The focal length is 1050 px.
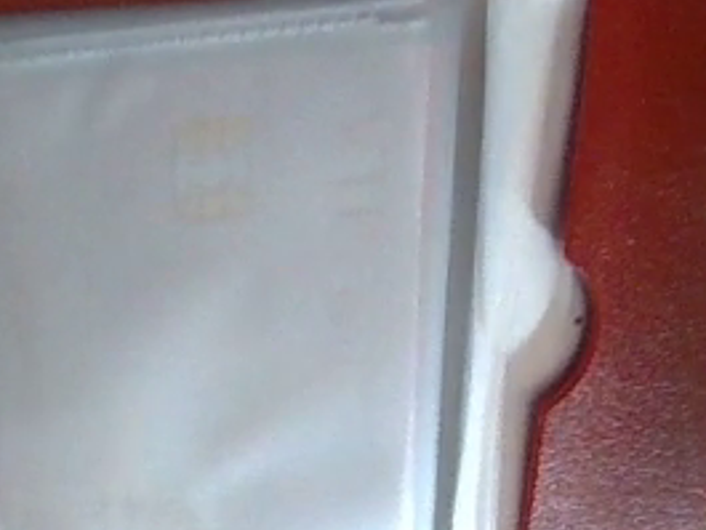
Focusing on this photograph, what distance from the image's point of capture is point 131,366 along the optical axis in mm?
113

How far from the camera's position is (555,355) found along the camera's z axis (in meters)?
0.149

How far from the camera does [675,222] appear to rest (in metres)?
0.145

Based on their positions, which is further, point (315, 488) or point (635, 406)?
point (635, 406)

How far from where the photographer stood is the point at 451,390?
138 millimetres

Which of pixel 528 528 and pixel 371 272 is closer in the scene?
pixel 371 272

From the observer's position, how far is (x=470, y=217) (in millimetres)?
130

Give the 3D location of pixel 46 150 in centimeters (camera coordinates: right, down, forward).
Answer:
(-3.0, -1.1, 9.9)

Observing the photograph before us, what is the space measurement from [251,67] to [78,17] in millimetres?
18

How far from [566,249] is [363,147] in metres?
0.038

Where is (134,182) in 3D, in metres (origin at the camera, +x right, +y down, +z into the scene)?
(-0.022, -0.008, 0.105)

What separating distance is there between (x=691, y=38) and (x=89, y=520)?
93mm

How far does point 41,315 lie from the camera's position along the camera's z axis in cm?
10.5

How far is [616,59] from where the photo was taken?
133 millimetres

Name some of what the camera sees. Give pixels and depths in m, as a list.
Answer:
- red cover (694,251): 0.148 m

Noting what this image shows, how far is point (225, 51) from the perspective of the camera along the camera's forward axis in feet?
0.342

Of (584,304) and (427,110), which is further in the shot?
(584,304)
